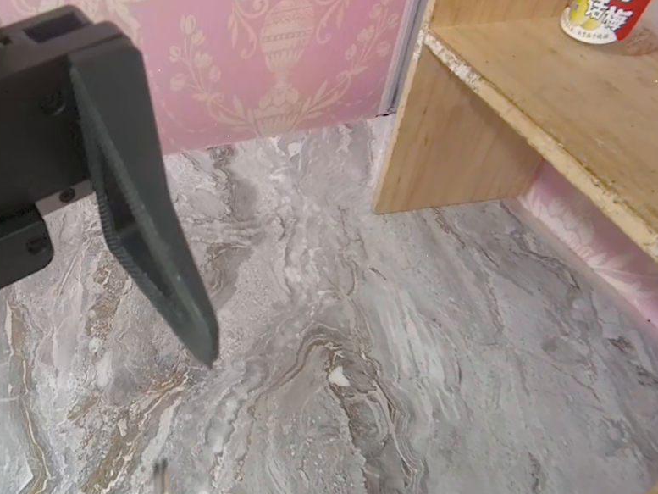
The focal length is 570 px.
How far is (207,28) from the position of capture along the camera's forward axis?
2.486 ft

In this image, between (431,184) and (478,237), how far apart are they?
78mm

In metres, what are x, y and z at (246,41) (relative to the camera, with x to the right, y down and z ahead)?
(-0.119, -0.267, 0.799)

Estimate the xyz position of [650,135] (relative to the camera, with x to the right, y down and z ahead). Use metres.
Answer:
(0.222, -0.075, 0.504)

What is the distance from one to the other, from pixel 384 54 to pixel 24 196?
0.826 m

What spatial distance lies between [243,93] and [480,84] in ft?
1.314

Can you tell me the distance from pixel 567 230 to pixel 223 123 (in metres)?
0.460

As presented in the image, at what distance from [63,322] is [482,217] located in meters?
0.510

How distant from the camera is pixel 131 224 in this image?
0.162 meters

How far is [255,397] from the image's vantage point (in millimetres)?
521

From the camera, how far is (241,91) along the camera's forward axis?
84.2 cm

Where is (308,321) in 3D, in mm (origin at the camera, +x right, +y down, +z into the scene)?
(-26, 71, 598)

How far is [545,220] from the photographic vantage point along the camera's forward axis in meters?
0.786

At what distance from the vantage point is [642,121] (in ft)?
1.695

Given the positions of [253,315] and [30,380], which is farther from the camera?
[253,315]

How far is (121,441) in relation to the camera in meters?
0.459

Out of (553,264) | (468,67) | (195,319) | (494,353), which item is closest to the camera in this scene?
(195,319)

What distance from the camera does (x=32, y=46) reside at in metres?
0.142

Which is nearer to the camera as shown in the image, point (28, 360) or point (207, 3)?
point (28, 360)

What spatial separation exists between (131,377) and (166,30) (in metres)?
0.445

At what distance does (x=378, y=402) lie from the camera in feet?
1.794

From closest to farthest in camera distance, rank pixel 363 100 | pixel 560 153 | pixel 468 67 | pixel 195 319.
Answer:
pixel 195 319 < pixel 560 153 < pixel 468 67 < pixel 363 100

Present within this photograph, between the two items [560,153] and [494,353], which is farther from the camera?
[494,353]
